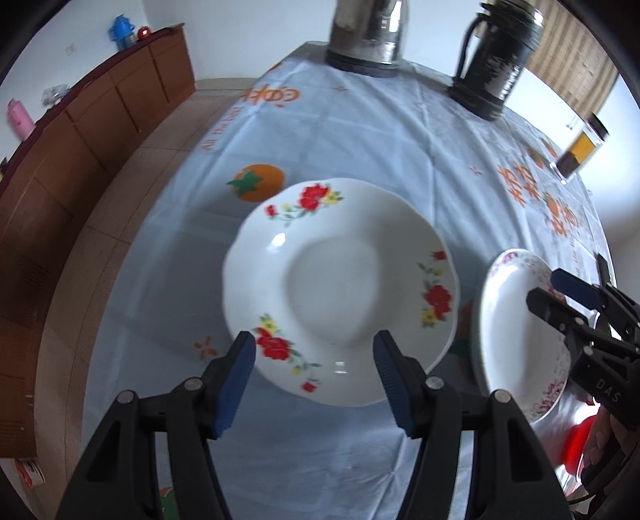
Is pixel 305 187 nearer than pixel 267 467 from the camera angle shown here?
No

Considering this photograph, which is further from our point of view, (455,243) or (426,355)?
(455,243)

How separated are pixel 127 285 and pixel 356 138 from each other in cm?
30.3

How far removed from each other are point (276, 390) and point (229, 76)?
234.0 centimetres

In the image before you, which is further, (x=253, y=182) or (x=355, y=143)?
(x=355, y=143)

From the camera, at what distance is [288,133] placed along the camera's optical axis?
262mm

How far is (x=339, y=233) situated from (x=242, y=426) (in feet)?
0.58

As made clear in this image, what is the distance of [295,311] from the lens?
0.604 feet

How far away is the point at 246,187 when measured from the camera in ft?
0.75

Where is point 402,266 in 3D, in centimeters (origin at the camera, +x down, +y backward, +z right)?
(-0.6, -19.7, 7.5)

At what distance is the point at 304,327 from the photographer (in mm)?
180

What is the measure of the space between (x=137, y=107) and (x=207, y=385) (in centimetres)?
206.1

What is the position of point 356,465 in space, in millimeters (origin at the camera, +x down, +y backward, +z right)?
(150, -145, 34)

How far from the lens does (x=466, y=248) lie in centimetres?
21.9

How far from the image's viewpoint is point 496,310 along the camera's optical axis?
0.19m

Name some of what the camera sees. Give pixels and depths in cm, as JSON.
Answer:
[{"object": "red-flower plate", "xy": [340, 288], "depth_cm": 19.3}]

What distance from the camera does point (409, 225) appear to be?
0.20 metres

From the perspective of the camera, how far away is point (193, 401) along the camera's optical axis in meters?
0.06
